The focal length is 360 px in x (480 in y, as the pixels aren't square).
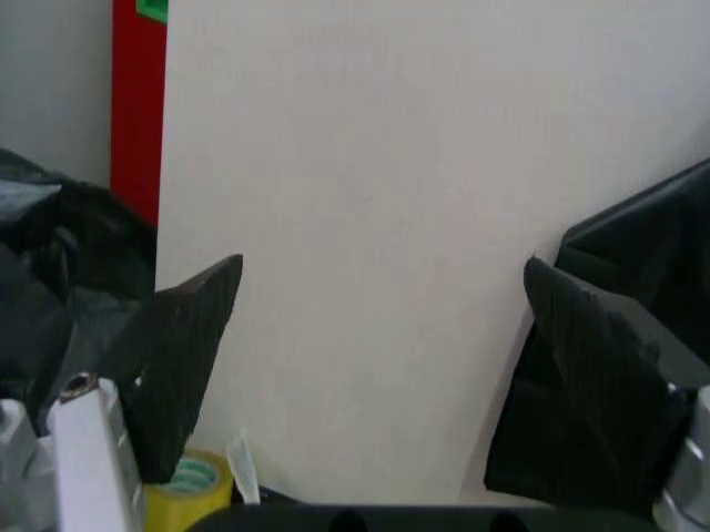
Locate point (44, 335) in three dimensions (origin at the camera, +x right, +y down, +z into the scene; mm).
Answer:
(-326, 54, 381)

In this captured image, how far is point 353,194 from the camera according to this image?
0.411 meters

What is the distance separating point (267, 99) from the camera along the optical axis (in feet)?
1.291

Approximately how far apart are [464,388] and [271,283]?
26.4 centimetres

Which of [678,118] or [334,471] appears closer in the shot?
[678,118]

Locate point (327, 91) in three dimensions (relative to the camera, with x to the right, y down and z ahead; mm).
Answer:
(-26, -141, 385)

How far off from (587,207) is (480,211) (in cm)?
11.1

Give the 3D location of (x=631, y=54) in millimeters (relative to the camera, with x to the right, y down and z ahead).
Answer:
(268, -153, 345)

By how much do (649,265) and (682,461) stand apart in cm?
37.6

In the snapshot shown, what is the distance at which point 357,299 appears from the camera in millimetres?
446

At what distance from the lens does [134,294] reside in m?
0.496

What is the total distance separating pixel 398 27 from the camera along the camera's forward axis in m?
0.361

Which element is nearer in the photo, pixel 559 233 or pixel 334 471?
pixel 559 233

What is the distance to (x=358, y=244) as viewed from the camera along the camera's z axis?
0.427m

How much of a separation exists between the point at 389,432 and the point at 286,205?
265 millimetres

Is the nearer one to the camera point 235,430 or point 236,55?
point 236,55

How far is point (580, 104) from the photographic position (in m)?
0.361

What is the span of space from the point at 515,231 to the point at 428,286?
10.6cm

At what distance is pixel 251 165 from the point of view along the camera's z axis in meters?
0.415

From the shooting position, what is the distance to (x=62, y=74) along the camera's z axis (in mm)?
594

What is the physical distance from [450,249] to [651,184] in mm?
207
